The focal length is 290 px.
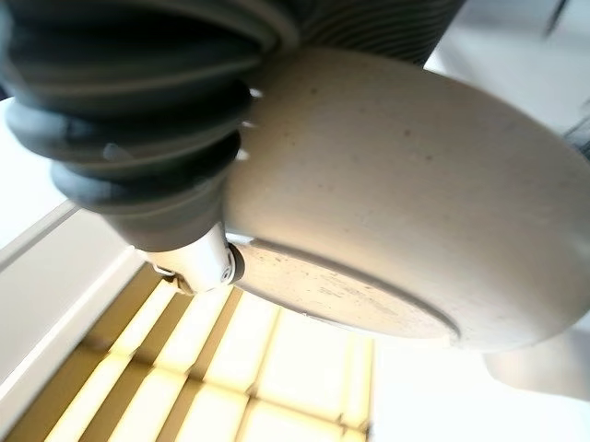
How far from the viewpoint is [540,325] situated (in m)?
0.09

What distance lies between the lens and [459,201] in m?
0.07

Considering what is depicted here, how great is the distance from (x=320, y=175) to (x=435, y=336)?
8.0 centimetres

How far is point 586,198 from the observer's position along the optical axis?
0.221 ft

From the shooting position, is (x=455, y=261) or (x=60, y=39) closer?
(x=60, y=39)

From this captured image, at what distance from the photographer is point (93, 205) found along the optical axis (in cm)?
6.5

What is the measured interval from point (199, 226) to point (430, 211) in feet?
0.20

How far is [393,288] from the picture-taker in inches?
3.58

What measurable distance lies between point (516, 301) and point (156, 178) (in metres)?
0.10

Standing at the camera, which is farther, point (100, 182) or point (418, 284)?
point (418, 284)

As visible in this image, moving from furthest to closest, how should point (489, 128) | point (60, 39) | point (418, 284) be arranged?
point (418, 284)
point (489, 128)
point (60, 39)

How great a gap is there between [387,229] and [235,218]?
0.152 ft

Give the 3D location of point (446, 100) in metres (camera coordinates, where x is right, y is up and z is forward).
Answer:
(0.034, 0.028, 0.060)

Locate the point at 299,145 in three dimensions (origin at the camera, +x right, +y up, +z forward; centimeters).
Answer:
(0.4, 2.2, 7.2)

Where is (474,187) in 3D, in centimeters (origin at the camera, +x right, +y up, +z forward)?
(4.6, 1.1, 6.9)

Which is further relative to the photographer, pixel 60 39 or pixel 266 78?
pixel 266 78

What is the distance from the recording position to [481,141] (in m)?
0.06

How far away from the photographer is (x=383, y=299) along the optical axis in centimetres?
9.7

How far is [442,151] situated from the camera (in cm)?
6.6

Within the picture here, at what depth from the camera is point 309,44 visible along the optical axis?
0.06m

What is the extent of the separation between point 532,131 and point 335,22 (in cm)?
4.8

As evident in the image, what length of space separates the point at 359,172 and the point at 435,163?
0.056 feet

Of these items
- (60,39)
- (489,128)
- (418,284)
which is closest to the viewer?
(60,39)
